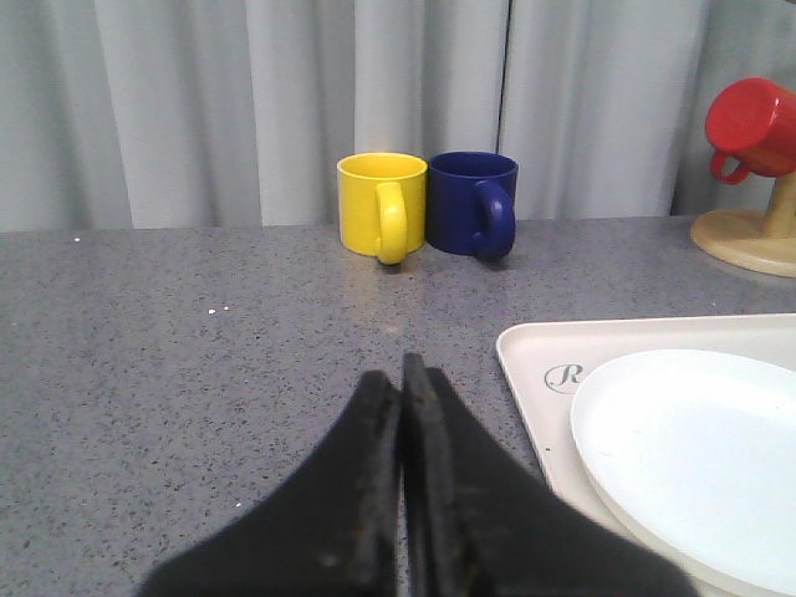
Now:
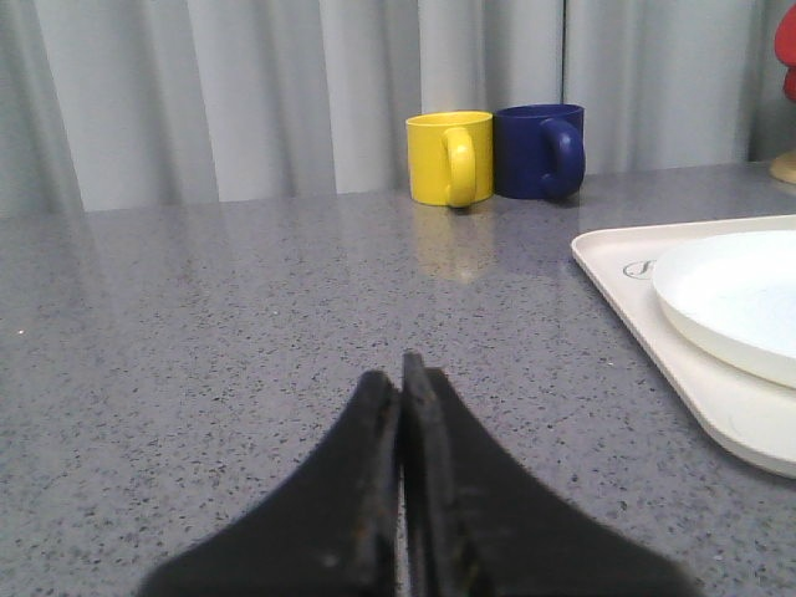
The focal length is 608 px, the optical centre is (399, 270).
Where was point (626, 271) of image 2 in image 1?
[546, 380]
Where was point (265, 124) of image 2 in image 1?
[185, 150]
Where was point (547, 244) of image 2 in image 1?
[474, 327]
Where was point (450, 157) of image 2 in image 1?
[382, 215]
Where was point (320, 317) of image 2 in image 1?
[235, 435]
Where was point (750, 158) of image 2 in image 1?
[672, 211]
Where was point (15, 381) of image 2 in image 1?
out of view
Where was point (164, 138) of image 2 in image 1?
[71, 154]
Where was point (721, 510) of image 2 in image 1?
out of view
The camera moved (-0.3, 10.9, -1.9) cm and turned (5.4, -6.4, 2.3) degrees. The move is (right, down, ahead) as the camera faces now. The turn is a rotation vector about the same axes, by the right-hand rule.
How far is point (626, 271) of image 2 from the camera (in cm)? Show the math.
In image 1: (546, 380)
Lens distortion: small
Without the rotation = (546, 380) rotated by (-5.4, 6.4, -2.3) degrees = (630, 438)
Shift in y = 438 - 271 = 167 px
Pixels from centre = 438 - 270 = 168 px
Depth = (focal length × move down - pixels from centre × move ahead) / shift = (608 × 10.9 - 168 × (-1.9)) / 167 = (6627.2 - (-319.2)) / 167 = 6946.4 / 167 = 41.6 cm
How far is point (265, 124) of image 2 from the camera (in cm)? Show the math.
In image 1: (185, 150)
Lens distortion: small
Without the rotation = (185, 150) rotated by (-5.4, 6.4, -2.3) degrees = (258, 218)
Shift in y = 218 - 124 = 94 px
Pixels from centre = 218 - 270 = -52 px
Depth = (focal length × move down - pixels from centre × move ahead) / shift = (608 × 10.9 - (-52) × (-1.9)) / 94 = (6627.2 - 98.8) / 94 = 6528.4 / 94 = 69.5 cm
